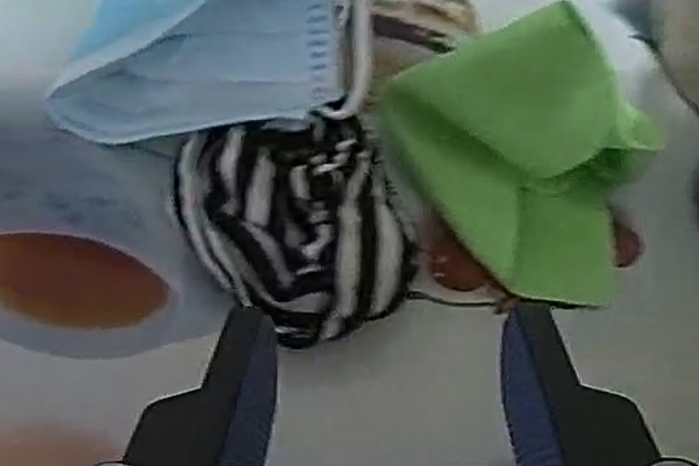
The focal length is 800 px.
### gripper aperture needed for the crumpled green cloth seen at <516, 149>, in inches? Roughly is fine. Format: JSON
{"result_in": 2}

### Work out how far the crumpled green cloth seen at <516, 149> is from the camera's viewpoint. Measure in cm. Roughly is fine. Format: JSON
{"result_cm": 21}

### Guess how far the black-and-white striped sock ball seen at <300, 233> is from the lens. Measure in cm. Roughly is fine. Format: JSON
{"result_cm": 18}

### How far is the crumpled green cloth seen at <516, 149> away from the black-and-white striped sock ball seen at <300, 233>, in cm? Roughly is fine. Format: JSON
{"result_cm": 6}

